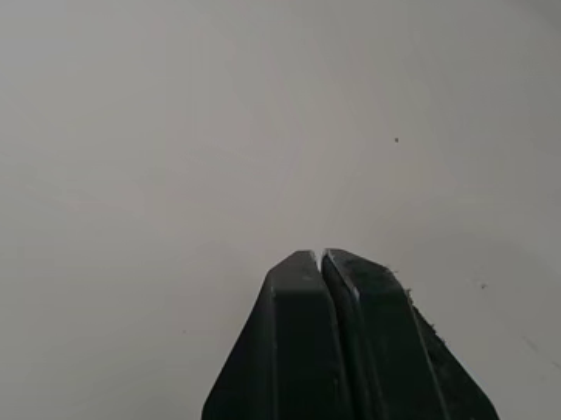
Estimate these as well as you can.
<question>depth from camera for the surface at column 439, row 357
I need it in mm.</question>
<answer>Approx. 68 millimeters.</answer>
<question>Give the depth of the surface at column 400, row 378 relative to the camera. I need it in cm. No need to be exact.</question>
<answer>Approx. 6 centimeters.</answer>
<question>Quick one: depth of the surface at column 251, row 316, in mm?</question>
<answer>Approx. 75 millimeters.</answer>
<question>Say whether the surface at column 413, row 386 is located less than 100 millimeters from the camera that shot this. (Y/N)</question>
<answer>Y.</answer>
